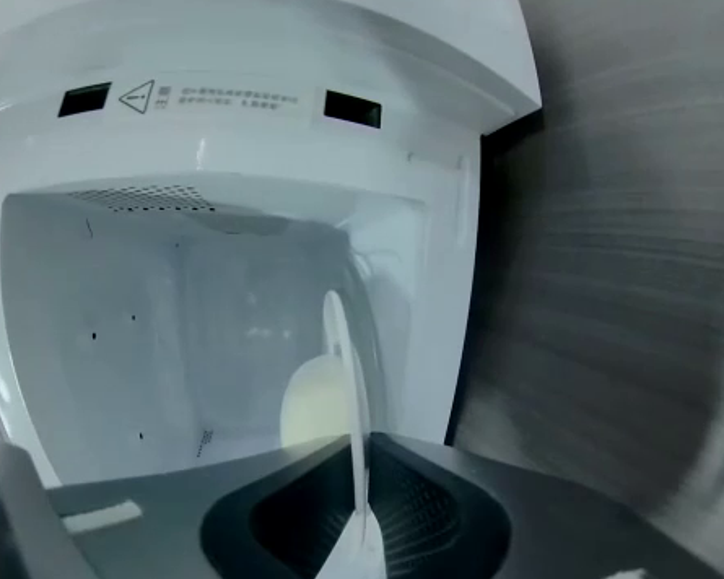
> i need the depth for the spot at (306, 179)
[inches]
3.3 in
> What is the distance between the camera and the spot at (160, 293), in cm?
23.9 cm
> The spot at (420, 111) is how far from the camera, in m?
0.088 m
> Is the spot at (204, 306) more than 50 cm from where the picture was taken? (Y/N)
N
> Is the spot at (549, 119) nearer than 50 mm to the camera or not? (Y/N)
N
